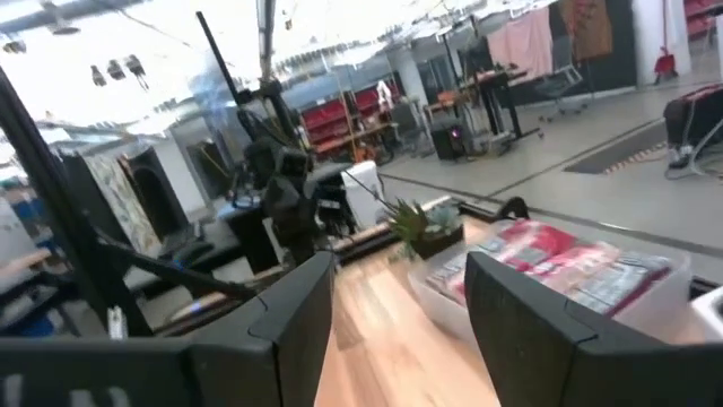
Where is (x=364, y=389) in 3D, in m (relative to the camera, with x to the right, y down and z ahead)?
(0.002, 0.204, 0.404)

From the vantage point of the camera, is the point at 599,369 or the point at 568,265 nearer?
the point at 599,369

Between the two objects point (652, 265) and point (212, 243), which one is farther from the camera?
point (212, 243)

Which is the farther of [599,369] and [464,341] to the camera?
[464,341]

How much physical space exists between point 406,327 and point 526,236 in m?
0.199

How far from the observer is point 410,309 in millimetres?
531

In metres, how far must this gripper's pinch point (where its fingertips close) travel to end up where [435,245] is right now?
0.526

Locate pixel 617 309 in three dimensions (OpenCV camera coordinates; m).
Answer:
(0.224, 0.092, 0.318)

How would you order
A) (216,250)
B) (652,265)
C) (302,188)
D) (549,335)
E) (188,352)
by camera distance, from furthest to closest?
(216,250) → (302,188) → (652,265) → (549,335) → (188,352)

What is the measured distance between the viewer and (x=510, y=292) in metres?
0.078

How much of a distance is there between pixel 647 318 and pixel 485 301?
1.073ft

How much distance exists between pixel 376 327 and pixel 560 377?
18.65 inches

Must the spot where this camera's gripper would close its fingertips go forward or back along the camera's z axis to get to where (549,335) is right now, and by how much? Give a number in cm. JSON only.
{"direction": "back", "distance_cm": 4.5}

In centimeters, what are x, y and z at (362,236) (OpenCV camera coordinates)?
(-0.1, 7.4, 85.1)

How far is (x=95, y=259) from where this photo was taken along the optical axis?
2.216 ft

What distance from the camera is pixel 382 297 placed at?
58.8cm

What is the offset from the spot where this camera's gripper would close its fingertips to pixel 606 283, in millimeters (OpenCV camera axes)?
(223, 56, 238)

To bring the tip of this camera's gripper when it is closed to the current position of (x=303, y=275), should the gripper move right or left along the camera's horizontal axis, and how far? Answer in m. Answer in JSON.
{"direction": "left", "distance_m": 0.025}

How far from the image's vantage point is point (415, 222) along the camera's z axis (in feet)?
2.047

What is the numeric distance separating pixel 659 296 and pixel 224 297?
75.2 centimetres

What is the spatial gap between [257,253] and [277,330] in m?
1.137

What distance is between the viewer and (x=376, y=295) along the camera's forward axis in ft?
1.976

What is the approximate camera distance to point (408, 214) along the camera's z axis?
63.4cm

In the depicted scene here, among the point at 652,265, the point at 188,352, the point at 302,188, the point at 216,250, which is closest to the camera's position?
the point at 188,352

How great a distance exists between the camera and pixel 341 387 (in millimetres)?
424

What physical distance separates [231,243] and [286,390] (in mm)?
1163

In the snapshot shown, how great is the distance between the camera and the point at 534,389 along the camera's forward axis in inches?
2.73
